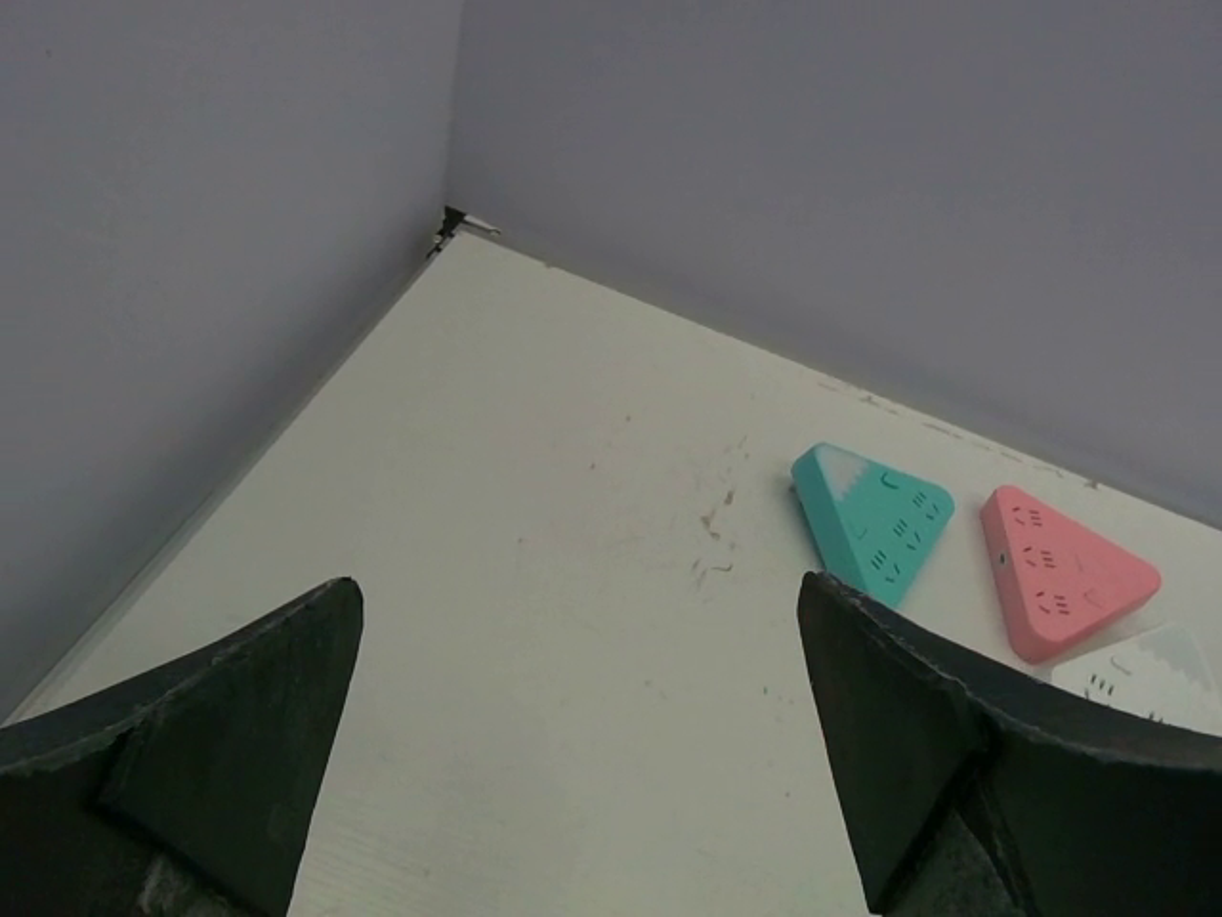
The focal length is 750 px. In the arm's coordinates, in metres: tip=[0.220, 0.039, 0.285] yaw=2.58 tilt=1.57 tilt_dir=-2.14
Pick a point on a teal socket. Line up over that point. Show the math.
Teal socket: pixel (875, 520)
Going straight down, the gripper lands at: (457, 894)
Error right in the image ~ 0.263 m
Error up in the image ~ 0.245 m
Image right, in the arm's axes = (cos(yaw), sin(yaw)) = (cos(2.58), sin(2.58)) = (-0.846, 0.533)
Image up, in the arm's axes = (-sin(yaw), cos(yaw)) = (-0.533, -0.846)
Move = error right * image right + error up * image up = 0.263 * (-0.846, 0.533) + 0.245 * (-0.533, -0.846) = (-0.353, -0.067) m
New position = tip + move = (0.220, 0.039) + (-0.353, -0.067) = (-0.133, -0.028) m
Distance to move = sqrt((-0.353)**2 + (-0.067)**2) = 0.359 m
Lined up before moving (within 0.02 m)? 0.359 >= 0.02, so no
